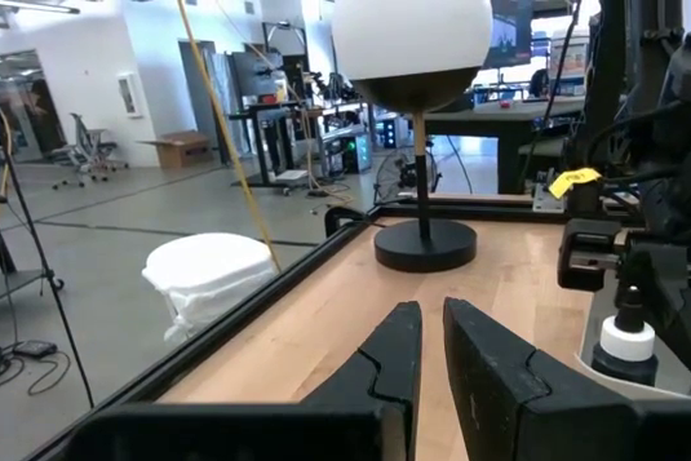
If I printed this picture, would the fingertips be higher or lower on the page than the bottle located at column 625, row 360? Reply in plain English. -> In the picture, the fingertips appear higher than the bottle located at column 625, row 360.
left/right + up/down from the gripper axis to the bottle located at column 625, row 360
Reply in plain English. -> Move the gripper 0.143 meters to the right and 0.112 meters down.
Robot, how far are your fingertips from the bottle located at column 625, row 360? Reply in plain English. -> roughly 0.223 meters
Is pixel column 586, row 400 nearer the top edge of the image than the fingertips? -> No.
